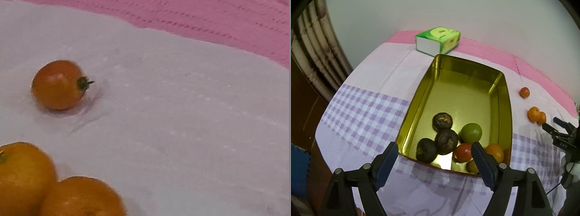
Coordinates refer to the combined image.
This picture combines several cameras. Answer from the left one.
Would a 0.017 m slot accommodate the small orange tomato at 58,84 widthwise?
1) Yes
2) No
2
